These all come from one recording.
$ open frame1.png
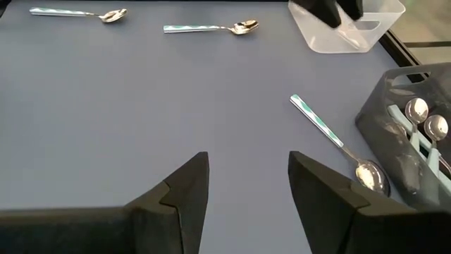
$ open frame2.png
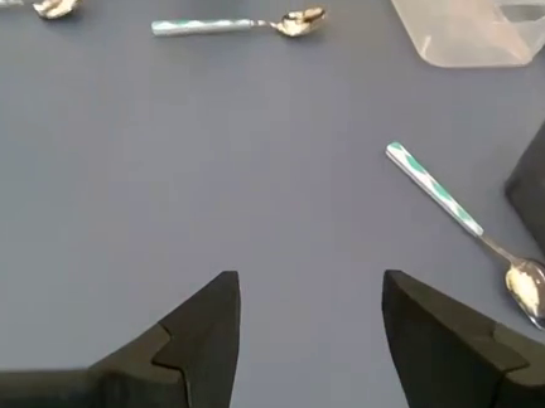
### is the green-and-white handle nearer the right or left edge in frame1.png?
Right.

